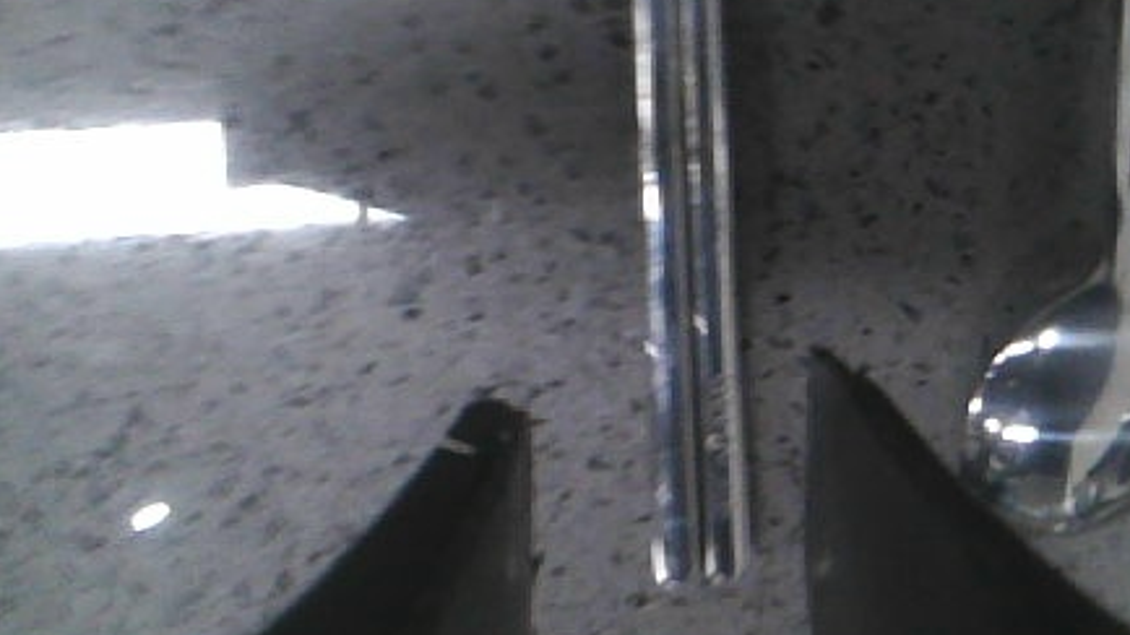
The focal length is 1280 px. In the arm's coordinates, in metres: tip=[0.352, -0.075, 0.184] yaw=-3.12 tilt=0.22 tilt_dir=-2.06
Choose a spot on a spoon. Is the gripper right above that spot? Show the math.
Spoon: at (1089, 404)
Where the gripper would land: (625, 279)
Gap right in the picture ≈ 0.071 m
Gap up in the picture ≈ -0.023 m
Picture right, in the arm's axes = (cos(yaw), sin(yaw)) = (cos(-3.12), sin(-3.12)) = (-1.000, -0.022)
Picture up, in the arm's axes = (-sin(yaw), cos(yaw)) = (0.022, -1.000)
Move = gap right × picture right + gap up × picture up = 0.071 × (-1.000, -0.022) + (-0.023) × (0.022, -1.000) = (-0.072, 0.021) m
Goal = tip + move = (0.352, -0.075) + (-0.072, 0.021) = (0.280, -0.054) m
Length of the move = √((-0.072)² + 0.021²) = 0.075 m
Lined up (within 0.02 m)? 0.075 ≥ 0.02, so no
